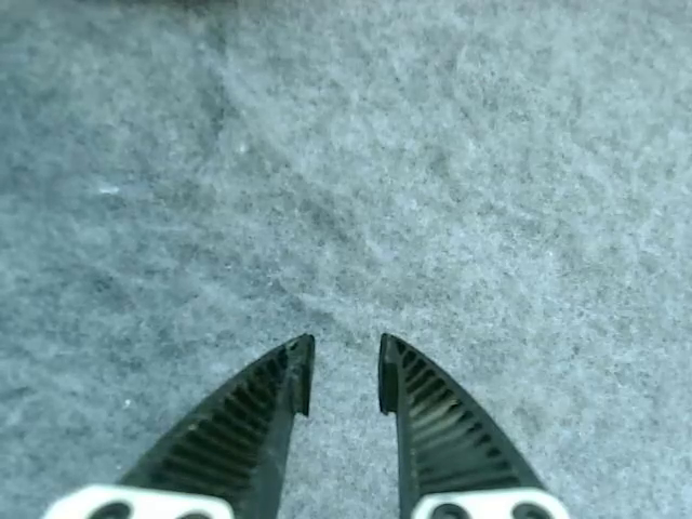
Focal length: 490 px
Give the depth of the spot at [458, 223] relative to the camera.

15.8 centimeters

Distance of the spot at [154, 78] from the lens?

13.8 centimeters

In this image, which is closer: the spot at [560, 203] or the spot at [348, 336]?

the spot at [348, 336]

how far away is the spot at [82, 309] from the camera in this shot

12.5 centimeters

